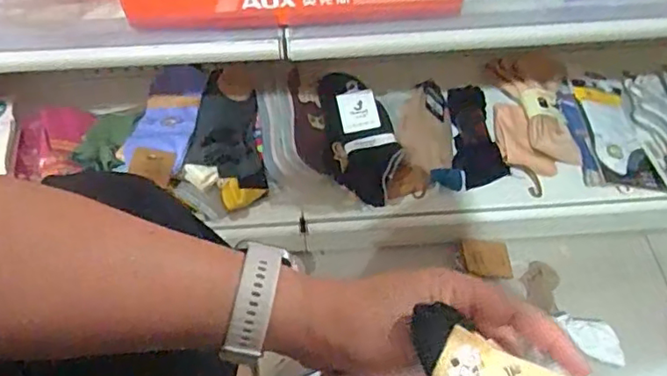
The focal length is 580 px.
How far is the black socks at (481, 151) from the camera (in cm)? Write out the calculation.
Endpoints: (453, 88), (487, 184)
Physical size ~ 15.4 cm
Apparent size = sqrt((487 - 453)**2 + (184 - 88)**2) = 102 px
Distance from the camera = focal length * physical size / apparent size = 580 * 15.4 / 102 = 87.6 cm
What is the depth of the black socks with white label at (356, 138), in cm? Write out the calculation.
Endpoints: (344, 72), (376, 207)
Physical size ~ 20.7 cm
Apparent size = sqrt((376 - 344)**2 + (207 - 72)**2) = 139 px
Distance from the camera = focal length * physical size / apparent size = 580 * 20.7 / 139 = 86.4 cm
